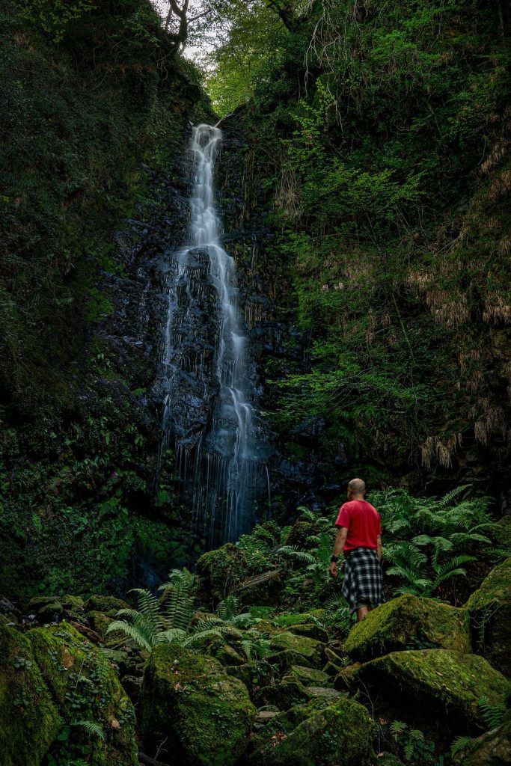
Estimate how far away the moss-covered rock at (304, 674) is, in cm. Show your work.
Endpoints: (287, 671), (328, 681)
Real span ≈ 34.3 cm
Span in the image = √((328 − 287)² + (681 − 671)²) = 42 px
Focal length ≈ 460 px
Distance = focal length × real span / span in the image = 460 × 34.3 / 42 = 375.7 cm
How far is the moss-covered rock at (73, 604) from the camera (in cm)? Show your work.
Endpoints: (63, 603), (84, 603)
Real span ≈ 27.7 cm
Span in the image = 84 − 63 = 21 px
Distance = focal length × real span / span in the image = 460 × 27.7 / 21 = 606.8 cm
